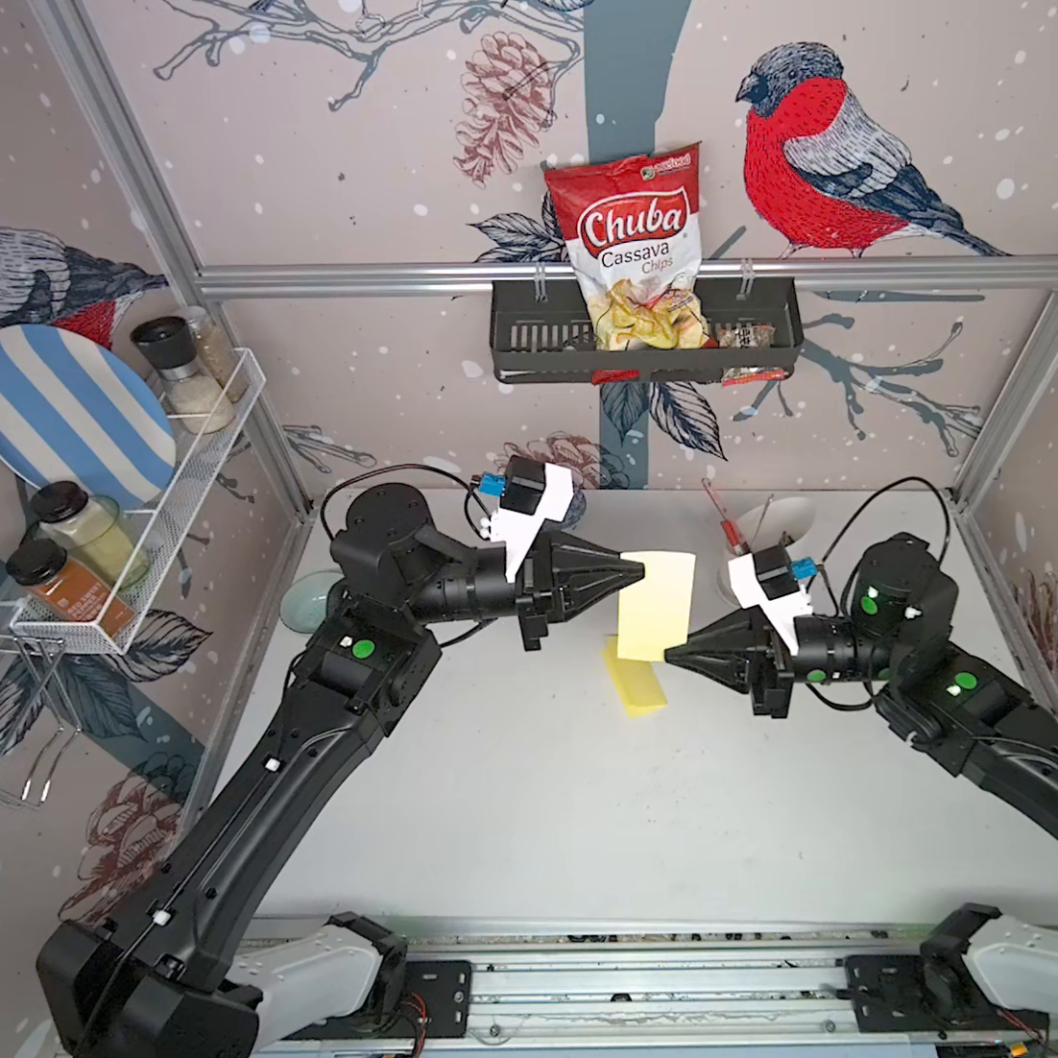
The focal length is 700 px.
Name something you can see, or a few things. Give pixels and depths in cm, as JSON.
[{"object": "black cap salt shaker", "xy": [202, 409], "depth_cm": 84.7}]
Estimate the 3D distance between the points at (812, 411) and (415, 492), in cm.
86.7
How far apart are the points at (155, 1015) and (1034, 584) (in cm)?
119.1
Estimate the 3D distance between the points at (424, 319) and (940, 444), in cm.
89.8
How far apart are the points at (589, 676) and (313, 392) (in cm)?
63.8
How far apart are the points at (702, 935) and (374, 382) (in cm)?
90.7
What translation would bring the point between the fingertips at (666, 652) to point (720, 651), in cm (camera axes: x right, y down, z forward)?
4.2, -0.5, -3.0
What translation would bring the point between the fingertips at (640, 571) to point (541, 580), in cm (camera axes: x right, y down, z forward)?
-7.7, 0.5, -4.8
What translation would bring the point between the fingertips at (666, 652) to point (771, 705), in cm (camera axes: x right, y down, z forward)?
8.5, 4.0, -3.1
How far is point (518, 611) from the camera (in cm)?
51.9
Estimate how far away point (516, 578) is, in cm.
52.5
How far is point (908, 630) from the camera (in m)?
0.53
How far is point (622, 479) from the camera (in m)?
1.26
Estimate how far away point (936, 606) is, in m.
0.51
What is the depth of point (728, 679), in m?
0.61
